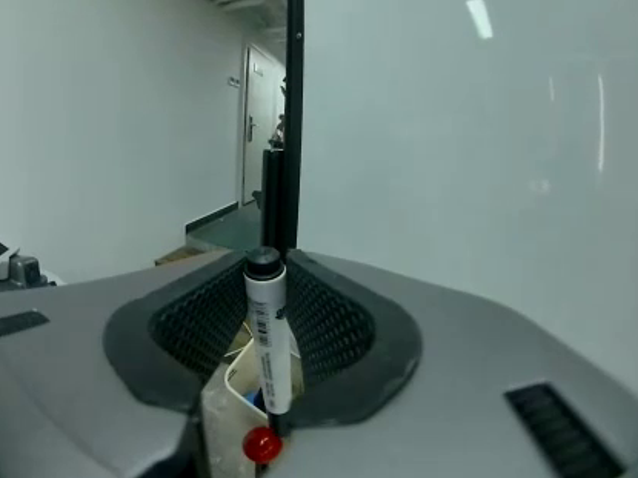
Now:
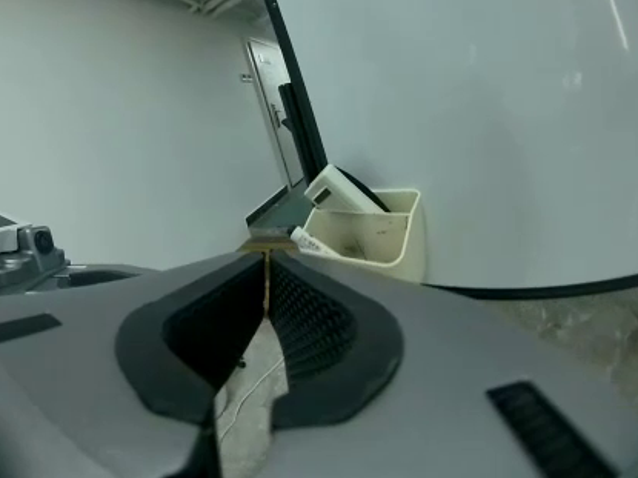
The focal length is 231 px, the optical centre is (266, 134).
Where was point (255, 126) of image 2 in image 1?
[227, 135]
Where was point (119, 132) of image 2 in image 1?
[82, 96]
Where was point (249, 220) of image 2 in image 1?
[189, 228]
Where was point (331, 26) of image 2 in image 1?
[371, 100]
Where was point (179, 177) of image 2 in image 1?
[130, 163]
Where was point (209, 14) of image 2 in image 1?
[221, 6]
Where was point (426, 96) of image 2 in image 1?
[462, 251]
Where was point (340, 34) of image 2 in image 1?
[380, 117]
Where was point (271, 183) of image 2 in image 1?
[225, 197]
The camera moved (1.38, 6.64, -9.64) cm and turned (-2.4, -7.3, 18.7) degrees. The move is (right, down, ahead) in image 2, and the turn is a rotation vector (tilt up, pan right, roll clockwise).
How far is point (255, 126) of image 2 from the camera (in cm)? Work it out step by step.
In image 1: (227, 135)
Lens distortion: small
Corrected for the turn = (227, 135) rotated by (2.4, 7.3, -18.7) degrees = (257, 133)
Parallax in y = 133 - 126 = 7 px, too small to triangulate
Depth by eye ~ 252.9 cm
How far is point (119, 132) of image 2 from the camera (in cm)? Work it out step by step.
In image 1: (82, 96)
Lens distortion: too large to triangulate
Depth by eye ~ 128.2 cm
